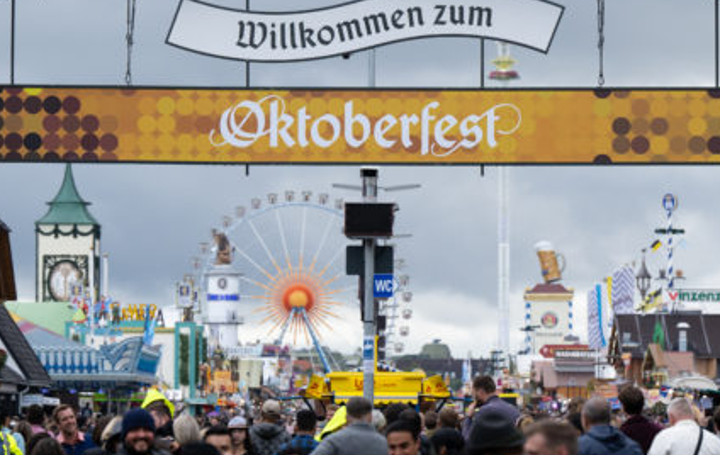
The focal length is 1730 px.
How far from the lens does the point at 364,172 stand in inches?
795

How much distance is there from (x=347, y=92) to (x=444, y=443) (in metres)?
6.83

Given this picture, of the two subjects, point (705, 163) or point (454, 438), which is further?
point (705, 163)

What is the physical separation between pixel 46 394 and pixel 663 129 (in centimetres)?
4404

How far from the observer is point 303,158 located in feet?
63.1

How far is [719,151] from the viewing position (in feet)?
61.7

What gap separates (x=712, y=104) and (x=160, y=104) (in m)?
6.07

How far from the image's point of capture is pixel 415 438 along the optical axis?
35.1ft

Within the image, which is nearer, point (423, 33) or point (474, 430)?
point (474, 430)

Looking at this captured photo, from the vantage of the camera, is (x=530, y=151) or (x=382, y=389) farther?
(x=382, y=389)

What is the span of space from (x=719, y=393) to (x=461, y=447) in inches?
953

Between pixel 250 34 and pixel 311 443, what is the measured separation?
5.33m

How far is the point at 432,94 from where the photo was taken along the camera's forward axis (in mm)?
18910

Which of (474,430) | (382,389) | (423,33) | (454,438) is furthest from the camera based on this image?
(382,389)

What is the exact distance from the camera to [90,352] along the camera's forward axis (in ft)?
202

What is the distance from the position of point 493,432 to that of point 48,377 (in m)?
51.9

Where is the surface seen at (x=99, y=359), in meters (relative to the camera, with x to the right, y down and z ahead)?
(-9.21, 4.65, 61.07)

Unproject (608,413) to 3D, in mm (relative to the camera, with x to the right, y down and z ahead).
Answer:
(1815, 1357, 12570)

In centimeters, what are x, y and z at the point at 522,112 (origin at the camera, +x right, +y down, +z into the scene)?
(177, -125, 1888)

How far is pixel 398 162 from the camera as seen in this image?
19.1m

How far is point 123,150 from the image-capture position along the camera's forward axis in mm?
19328

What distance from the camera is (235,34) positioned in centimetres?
1791

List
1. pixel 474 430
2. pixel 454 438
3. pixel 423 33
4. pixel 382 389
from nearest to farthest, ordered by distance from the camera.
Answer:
pixel 474 430 → pixel 454 438 → pixel 423 33 → pixel 382 389
